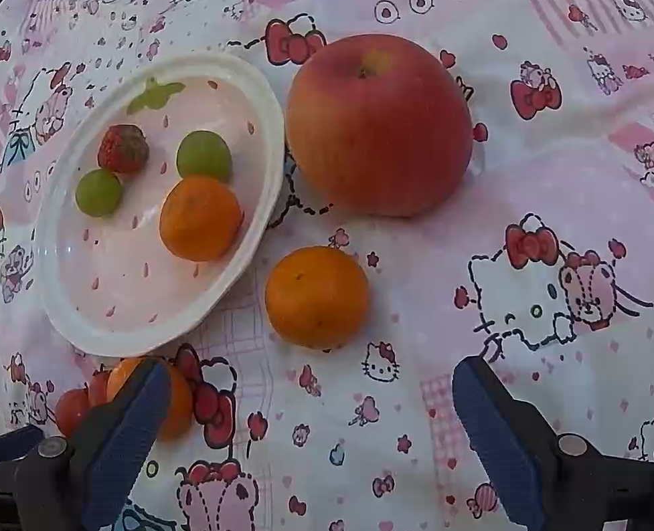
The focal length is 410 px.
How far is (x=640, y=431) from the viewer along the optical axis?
114mm

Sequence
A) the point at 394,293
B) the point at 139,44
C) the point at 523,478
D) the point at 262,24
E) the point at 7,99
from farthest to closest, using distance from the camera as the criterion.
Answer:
1. the point at 7,99
2. the point at 139,44
3. the point at 262,24
4. the point at 394,293
5. the point at 523,478

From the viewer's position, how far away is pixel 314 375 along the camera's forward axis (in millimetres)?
177

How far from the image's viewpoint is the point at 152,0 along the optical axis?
299mm

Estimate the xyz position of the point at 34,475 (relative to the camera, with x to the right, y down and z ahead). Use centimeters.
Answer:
(-5.5, 4.1, 5.6)

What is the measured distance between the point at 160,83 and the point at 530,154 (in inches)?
9.43

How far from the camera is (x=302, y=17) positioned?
0.718ft

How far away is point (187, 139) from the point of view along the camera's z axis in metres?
0.214

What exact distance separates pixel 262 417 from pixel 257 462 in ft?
0.069

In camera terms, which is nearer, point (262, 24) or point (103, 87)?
point (262, 24)

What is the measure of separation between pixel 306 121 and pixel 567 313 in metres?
0.126

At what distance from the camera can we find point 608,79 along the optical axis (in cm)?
14.7

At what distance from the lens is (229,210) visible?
0.197m

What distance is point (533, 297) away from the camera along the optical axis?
0.145m

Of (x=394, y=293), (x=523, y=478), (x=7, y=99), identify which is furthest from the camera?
(x=7, y=99)

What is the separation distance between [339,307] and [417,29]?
15.6 centimetres

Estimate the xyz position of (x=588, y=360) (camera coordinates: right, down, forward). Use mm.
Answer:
(97, 36, 128)

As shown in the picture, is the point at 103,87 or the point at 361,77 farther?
the point at 103,87

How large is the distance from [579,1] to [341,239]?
187 mm

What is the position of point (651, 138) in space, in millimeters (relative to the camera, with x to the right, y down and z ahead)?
(146, -55, 135)

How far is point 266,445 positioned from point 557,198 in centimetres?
16.3

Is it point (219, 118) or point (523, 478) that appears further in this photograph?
point (219, 118)

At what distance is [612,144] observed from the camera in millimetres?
145
